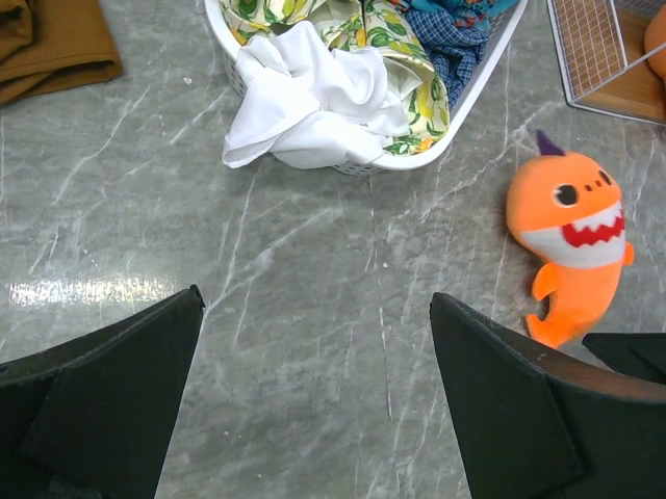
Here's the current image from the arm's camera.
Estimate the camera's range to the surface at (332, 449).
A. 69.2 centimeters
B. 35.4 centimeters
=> B
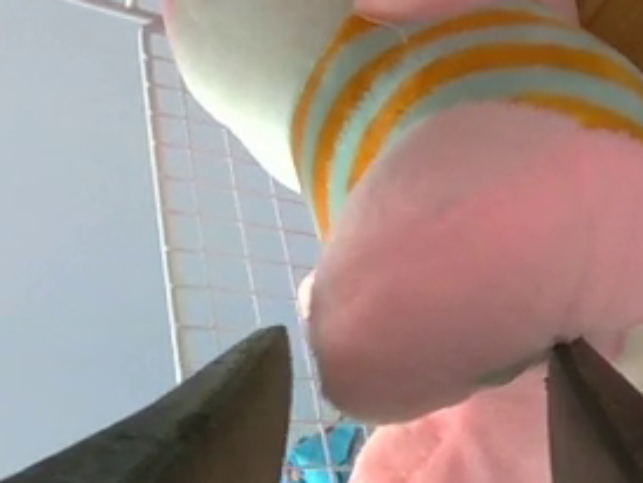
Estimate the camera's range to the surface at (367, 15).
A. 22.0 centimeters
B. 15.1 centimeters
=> B
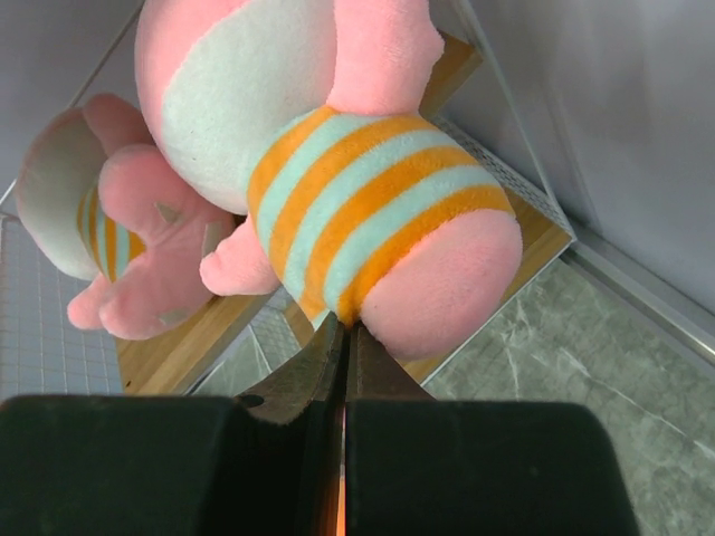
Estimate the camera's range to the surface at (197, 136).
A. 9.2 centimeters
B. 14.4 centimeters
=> B
